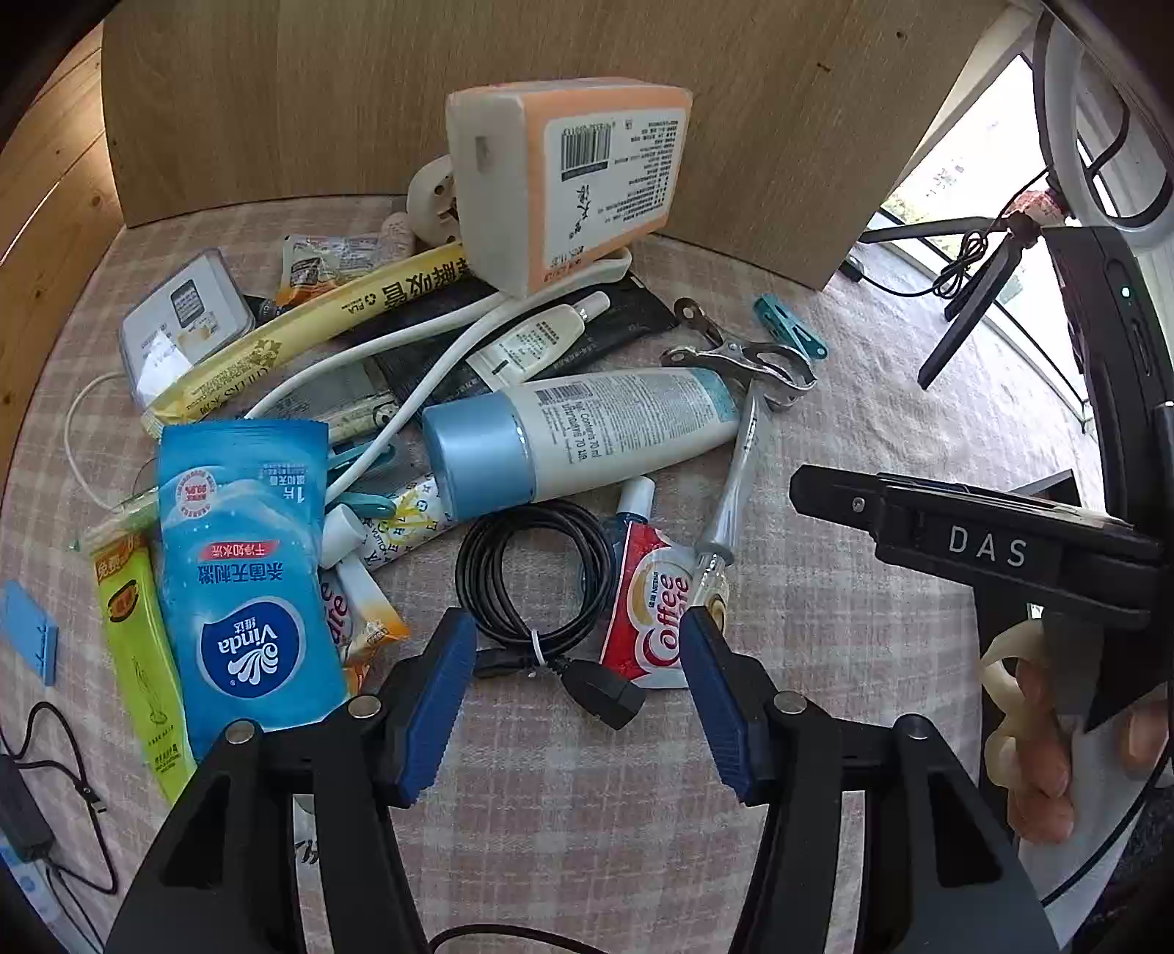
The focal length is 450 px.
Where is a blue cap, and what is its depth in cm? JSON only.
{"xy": [475, 439], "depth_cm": 14.3}
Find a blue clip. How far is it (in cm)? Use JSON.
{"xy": [772, 312], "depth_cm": 23.7}
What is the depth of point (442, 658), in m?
0.090
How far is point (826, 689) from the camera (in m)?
0.191
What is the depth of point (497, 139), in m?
0.112
